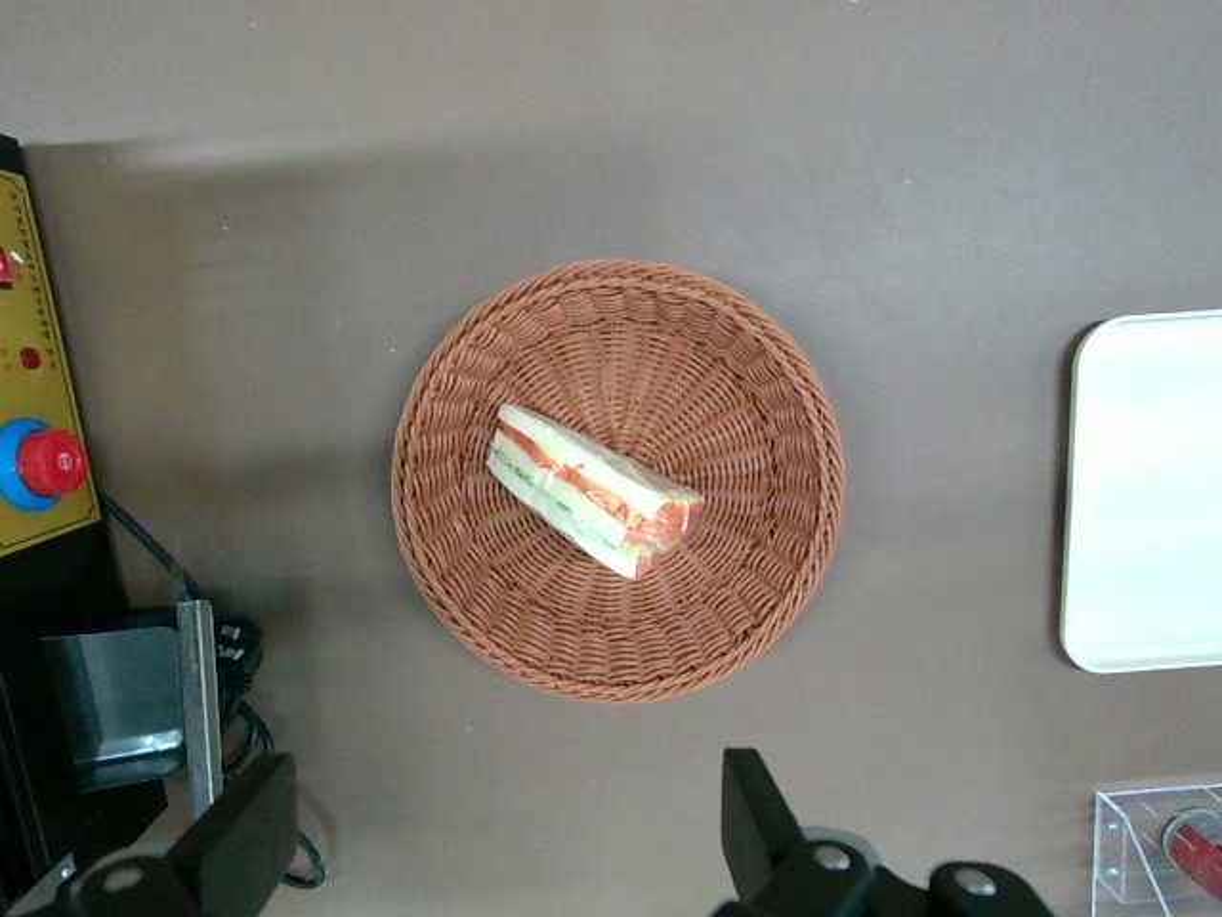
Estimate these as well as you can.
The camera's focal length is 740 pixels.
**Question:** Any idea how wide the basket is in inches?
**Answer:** 11.5

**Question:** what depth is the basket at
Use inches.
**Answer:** 19.5

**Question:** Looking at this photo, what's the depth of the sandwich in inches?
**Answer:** 16.8

